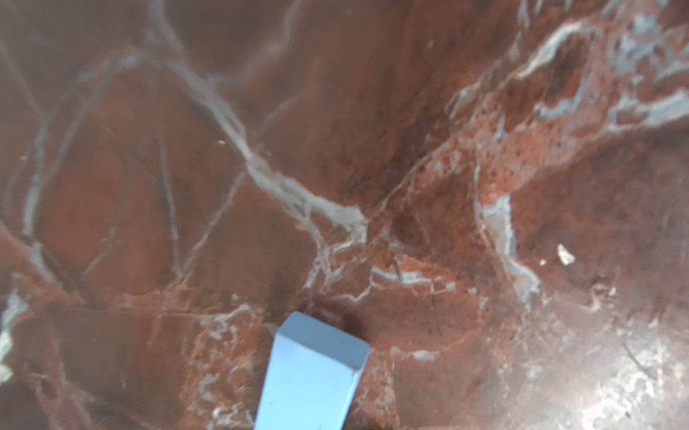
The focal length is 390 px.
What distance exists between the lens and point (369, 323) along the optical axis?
0.125 meters

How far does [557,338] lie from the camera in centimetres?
10.8

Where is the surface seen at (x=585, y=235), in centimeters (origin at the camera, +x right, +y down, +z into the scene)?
(6.4, 0.5, 10.0)

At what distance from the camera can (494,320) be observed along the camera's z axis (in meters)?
0.112

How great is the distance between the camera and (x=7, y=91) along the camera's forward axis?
146mm

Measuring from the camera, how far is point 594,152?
0.313 ft

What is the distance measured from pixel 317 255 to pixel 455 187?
0.155ft

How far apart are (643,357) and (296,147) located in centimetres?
11.4

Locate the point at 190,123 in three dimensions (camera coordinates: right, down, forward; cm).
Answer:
(-4.8, -2.6, 12.7)

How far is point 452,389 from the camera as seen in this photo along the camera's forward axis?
0.121 m

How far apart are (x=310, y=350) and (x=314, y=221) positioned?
3.7 centimetres

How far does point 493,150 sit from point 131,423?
18.6 cm

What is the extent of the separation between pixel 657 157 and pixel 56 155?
0.186 metres

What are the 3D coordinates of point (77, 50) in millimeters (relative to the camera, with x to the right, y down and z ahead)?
(-84, -47, 133)

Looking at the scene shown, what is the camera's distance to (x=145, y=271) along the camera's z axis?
148 mm

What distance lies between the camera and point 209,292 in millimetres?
142

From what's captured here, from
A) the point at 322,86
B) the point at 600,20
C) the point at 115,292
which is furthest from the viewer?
the point at 115,292

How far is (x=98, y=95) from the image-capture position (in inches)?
5.32

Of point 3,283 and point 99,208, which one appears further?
point 3,283

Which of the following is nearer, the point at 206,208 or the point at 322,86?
the point at 322,86

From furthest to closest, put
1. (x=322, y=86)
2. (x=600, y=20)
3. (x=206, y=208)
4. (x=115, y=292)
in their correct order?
(x=115, y=292) > (x=206, y=208) > (x=322, y=86) > (x=600, y=20)

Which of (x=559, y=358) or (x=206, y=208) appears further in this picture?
(x=206, y=208)

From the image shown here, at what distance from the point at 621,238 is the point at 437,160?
0.168 ft
